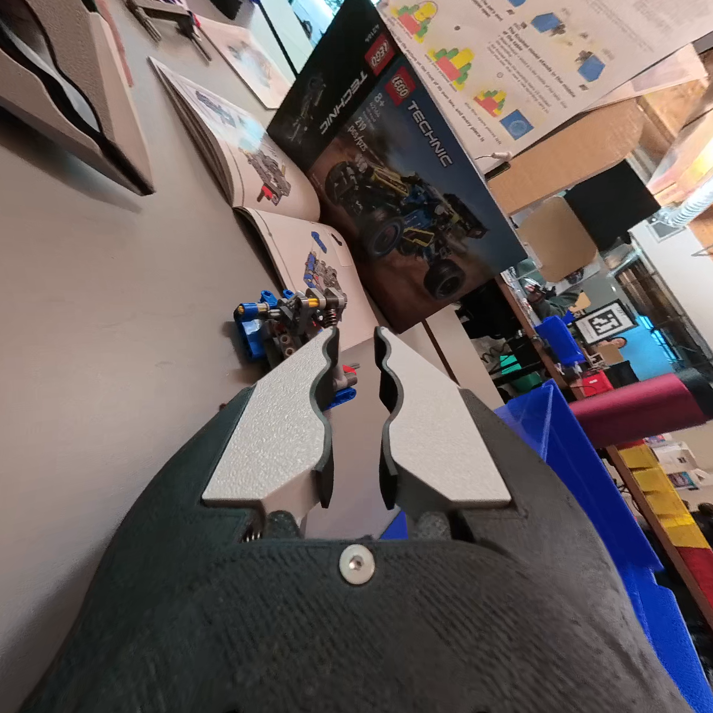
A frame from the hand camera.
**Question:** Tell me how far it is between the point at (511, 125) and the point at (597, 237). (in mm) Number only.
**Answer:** 1305

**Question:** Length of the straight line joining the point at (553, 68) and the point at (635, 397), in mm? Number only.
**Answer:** 382

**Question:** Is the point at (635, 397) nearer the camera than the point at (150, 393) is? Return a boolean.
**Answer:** false

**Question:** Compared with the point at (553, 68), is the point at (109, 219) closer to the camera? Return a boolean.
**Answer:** true

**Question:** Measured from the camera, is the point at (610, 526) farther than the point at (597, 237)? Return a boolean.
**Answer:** false

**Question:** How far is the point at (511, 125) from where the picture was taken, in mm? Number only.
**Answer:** 337

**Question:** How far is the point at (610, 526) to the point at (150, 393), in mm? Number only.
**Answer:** 435

